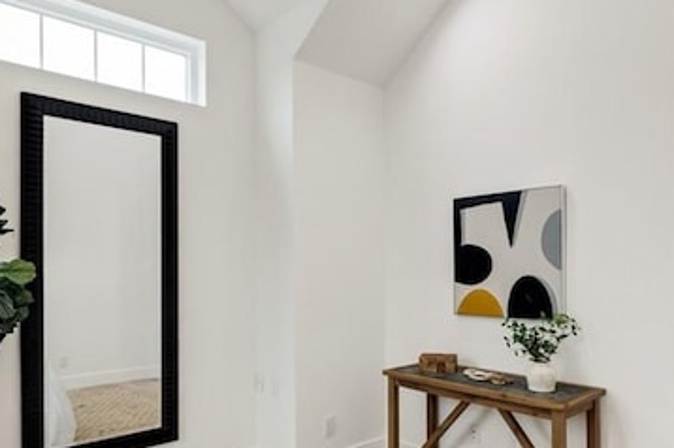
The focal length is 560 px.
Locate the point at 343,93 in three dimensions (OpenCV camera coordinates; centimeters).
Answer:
(7, -84, 380)

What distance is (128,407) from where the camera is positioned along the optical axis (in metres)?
3.25

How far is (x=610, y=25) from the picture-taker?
8.98 feet

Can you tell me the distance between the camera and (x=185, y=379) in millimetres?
3462

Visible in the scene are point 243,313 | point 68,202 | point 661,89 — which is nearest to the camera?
point 661,89

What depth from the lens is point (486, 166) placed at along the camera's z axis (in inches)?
128

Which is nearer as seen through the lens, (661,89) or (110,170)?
(661,89)

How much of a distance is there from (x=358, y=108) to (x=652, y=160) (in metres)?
1.96

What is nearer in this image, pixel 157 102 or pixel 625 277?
pixel 625 277

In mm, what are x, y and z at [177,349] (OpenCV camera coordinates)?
(-947, 773, 3429)

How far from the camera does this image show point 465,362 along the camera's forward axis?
3.29m

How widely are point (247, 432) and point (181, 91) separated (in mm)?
2237

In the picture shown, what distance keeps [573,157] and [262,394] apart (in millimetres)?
2425

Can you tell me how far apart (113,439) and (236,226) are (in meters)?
1.46

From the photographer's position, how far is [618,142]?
8.66 ft

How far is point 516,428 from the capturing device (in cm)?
264

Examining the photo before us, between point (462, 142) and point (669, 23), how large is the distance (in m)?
1.24

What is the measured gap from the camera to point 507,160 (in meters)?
3.15

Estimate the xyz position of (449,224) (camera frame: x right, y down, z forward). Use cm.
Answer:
(72, 1, 347)

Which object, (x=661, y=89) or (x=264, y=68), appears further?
(x=264, y=68)

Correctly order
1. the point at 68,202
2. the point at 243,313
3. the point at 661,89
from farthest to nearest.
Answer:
the point at 243,313
the point at 68,202
the point at 661,89

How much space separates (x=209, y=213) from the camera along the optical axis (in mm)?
3650

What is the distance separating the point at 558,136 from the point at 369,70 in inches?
56.7
